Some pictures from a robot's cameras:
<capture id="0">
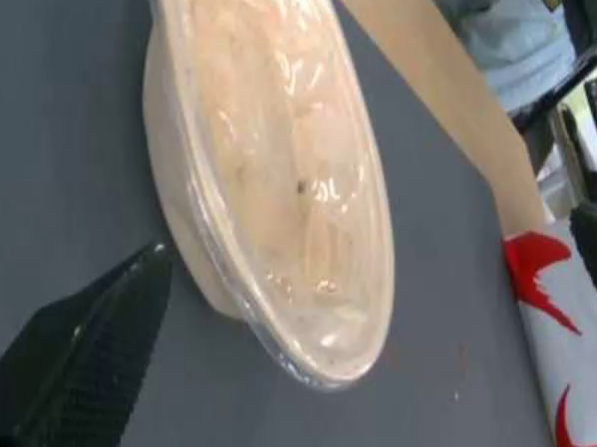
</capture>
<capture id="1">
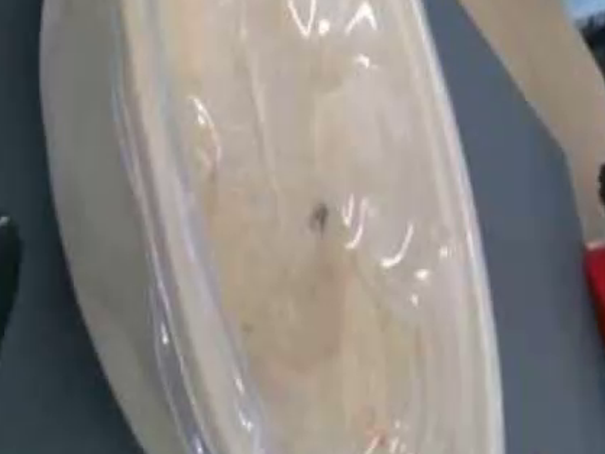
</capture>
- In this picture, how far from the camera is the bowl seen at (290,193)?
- 209 millimeters
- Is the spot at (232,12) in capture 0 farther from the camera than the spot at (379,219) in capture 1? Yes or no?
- Yes
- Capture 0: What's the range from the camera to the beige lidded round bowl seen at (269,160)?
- 270 millimeters
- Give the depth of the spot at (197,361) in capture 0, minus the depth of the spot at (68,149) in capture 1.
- 75 millimeters
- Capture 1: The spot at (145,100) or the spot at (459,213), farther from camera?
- The spot at (459,213)
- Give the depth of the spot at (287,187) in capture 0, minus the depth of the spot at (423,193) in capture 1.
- 50 millimeters
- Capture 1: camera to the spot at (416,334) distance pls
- 208 millimeters
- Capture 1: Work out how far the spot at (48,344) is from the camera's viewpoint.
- 162 millimeters
